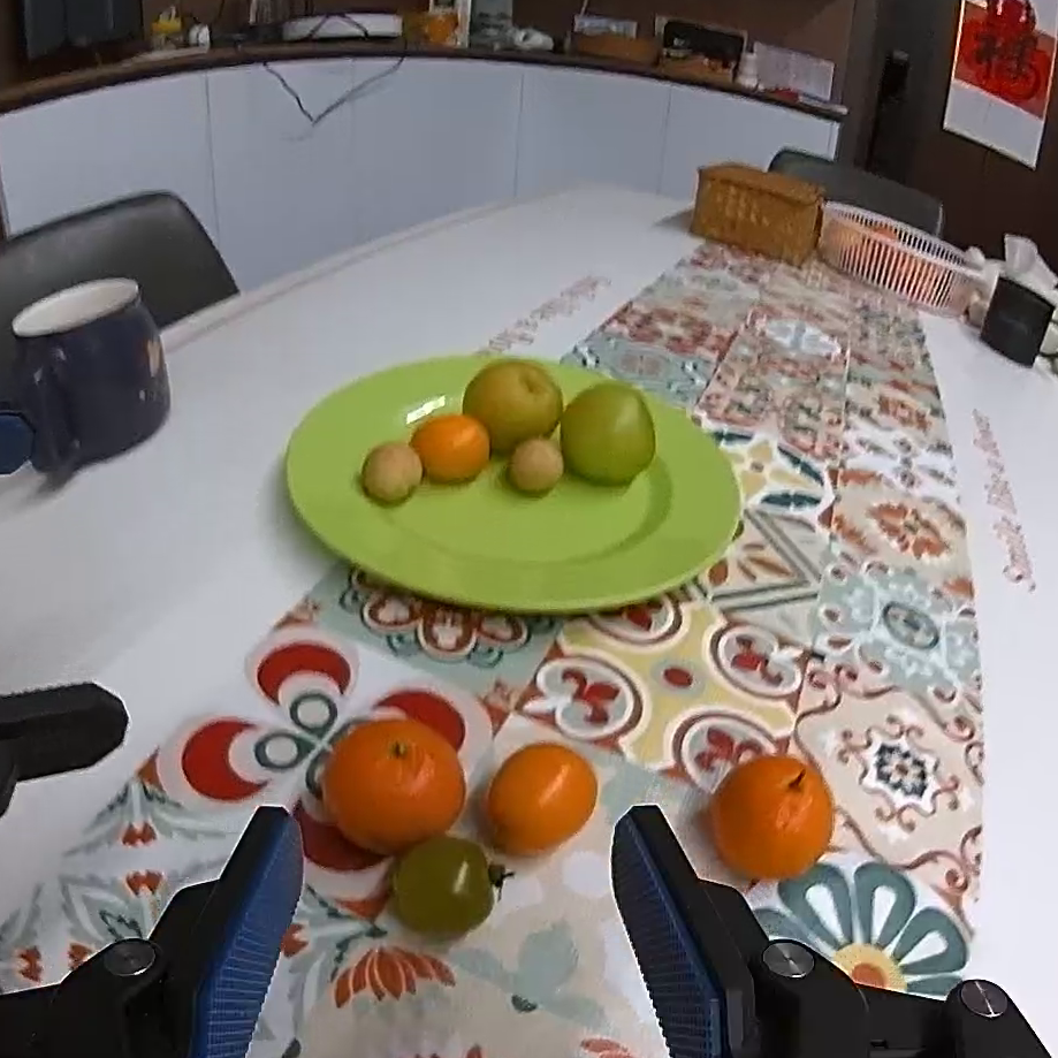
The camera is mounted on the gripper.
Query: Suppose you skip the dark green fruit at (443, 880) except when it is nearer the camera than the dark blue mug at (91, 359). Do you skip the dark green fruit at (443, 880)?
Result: no
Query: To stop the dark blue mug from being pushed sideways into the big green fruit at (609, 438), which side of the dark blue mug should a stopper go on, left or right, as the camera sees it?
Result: right
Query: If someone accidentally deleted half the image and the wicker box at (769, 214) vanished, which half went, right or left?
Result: right
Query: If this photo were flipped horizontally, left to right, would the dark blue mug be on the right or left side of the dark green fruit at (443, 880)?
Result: right
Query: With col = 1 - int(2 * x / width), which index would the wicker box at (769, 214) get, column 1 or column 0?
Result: column 0
